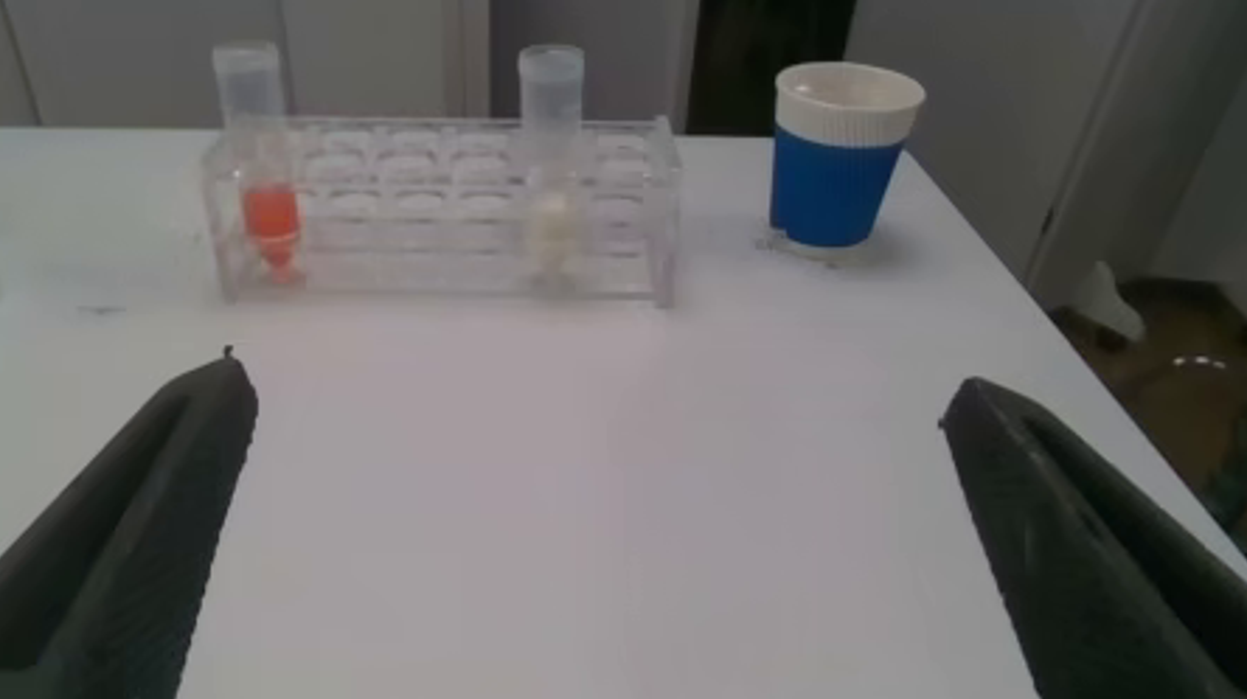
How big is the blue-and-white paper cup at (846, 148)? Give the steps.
Physical size ≈ 10.3 cm
Opposite edges: (841, 244), (851, 62)
Size in the image = √((851 − 841)² + (244 − 62)²) = 182 px
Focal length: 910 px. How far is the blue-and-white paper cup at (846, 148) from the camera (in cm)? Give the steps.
Depth = focal length × physical size / size in the image = 910 × 10.3 / 182 = 51.5 cm
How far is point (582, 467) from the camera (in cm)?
38.1
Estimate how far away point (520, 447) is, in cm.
39.0
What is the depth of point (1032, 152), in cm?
147.8
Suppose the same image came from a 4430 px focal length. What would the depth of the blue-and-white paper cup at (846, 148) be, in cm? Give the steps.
Depth = focal length × physical size / size in the image = 4430 × 10.3 / 182 = 250.7 cm
